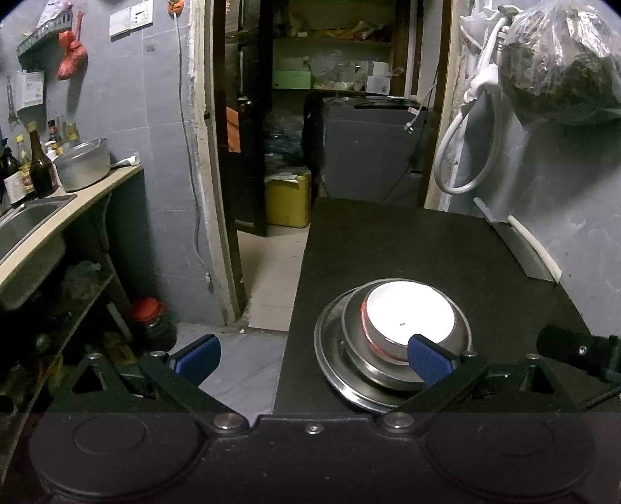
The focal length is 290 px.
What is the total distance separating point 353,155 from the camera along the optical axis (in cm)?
109.5

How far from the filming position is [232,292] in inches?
45.65

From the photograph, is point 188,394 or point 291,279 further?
point 291,279

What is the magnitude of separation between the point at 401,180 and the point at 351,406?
3.429ft

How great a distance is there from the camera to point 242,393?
3.295 feet

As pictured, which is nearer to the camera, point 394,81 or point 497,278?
point 497,278

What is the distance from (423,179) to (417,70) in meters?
1.10

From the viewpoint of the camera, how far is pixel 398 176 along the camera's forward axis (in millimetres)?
1108

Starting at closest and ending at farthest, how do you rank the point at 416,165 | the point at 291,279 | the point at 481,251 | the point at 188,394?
1. the point at 188,394
2. the point at 481,251
3. the point at 416,165
4. the point at 291,279

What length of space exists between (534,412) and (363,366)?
192 millimetres

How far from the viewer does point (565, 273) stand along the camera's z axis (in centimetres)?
39.1

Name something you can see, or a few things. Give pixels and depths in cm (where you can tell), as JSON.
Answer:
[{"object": "sink", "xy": [27, 225]}, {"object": "hose", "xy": [440, 155], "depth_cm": 60.6}, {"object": "steel plate", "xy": [330, 361], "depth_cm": 25.5}, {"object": "steel bowl", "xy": [359, 333], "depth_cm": 25.3}, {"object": "white handle", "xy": [538, 251], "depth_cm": 46.3}, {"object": "bulky bag", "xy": [559, 66]}]

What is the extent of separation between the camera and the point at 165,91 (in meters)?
0.65

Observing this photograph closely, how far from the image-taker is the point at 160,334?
41.92 inches

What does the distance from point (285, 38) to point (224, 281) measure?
157.7cm

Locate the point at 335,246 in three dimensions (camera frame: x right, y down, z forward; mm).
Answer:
(32, -34, 450)

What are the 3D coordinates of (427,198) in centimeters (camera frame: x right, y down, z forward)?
(35.7, -22.3, 85.3)

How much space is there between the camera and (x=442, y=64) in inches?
24.74
